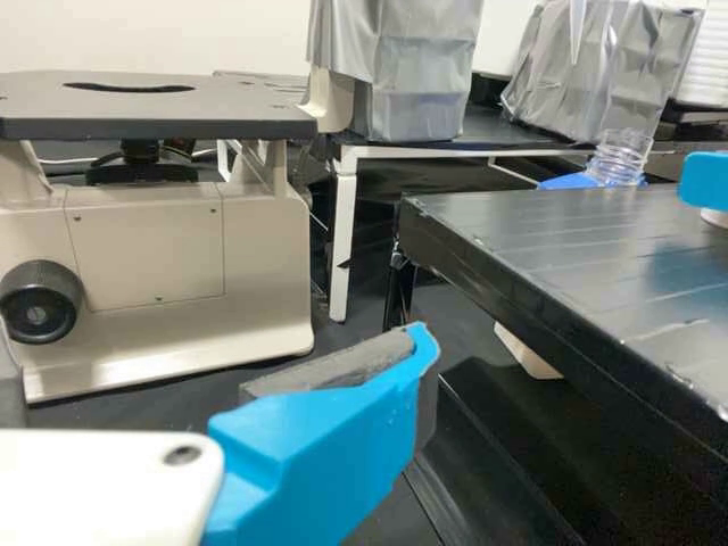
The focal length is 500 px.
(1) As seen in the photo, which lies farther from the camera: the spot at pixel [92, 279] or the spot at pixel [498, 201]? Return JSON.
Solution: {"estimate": "spot at pixel [92, 279]"}
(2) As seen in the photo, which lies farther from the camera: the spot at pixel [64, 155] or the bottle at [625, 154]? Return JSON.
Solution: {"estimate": "spot at pixel [64, 155]"}
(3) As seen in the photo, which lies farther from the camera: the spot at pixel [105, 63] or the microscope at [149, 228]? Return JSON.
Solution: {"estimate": "spot at pixel [105, 63]"}
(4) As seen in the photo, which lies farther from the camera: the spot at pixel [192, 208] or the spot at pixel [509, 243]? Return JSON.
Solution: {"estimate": "spot at pixel [192, 208]"}
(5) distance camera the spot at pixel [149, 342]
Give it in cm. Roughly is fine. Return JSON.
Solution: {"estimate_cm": 35}
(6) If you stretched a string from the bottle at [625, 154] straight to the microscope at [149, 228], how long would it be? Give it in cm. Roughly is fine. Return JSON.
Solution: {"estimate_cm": 33}
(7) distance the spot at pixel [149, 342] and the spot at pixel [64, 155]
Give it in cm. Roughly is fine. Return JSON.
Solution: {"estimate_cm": 51}
